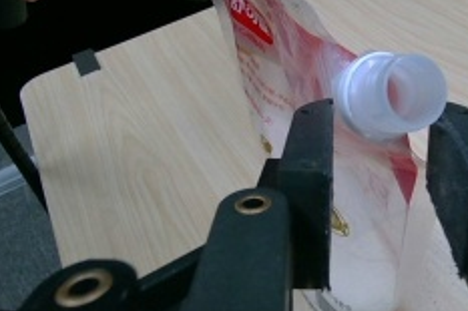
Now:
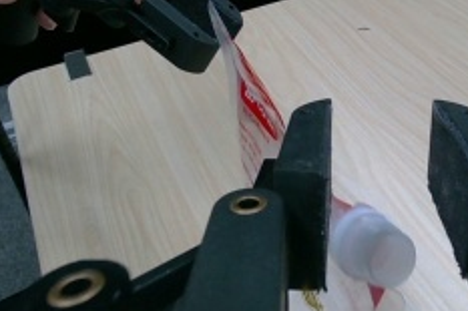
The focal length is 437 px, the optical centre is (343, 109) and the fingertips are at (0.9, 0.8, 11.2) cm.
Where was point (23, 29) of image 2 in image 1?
[8, 10]
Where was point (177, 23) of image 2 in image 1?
out of view
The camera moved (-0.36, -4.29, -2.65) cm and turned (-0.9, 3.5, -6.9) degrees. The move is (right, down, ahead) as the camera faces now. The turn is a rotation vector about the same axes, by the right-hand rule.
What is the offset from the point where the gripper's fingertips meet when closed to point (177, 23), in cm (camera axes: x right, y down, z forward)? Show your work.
Match in image 1: out of view, so can't triangulate
Depth ≈ 19.9 cm
Right of the camera = (x - centre x) × depth / focal length = (177 - 343) × 19.9 / 437 = -7.6 cm
Down from the camera = (y - centre y) × depth / focal length = (23 - 109) × 19.9 / 437 = -3.9 cm
From the fingertips = (right, down, depth) - fingertips = (-7.6, -3.9, 19.9) - (0.9, 0.8, 11.2) = (-8.5, -4.7, 8.7) cm
Between the fingers? no
